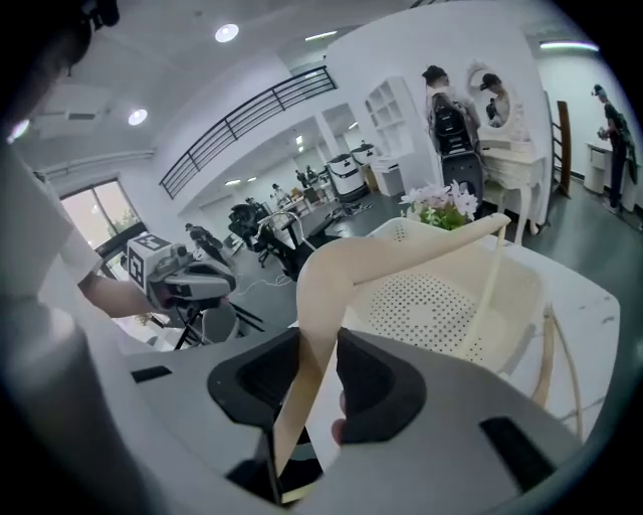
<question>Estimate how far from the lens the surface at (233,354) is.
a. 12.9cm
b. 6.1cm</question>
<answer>b.</answer>
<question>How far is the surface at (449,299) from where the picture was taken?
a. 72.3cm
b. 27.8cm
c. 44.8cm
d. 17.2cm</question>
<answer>b.</answer>
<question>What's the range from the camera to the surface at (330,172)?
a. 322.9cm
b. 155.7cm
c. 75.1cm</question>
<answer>a.</answer>
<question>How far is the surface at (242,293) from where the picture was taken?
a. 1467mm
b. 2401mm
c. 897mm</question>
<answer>b.</answer>
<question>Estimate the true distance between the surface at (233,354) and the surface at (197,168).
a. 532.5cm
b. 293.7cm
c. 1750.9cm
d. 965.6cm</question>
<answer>a.</answer>
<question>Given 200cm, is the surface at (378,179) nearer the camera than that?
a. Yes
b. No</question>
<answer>b.</answer>
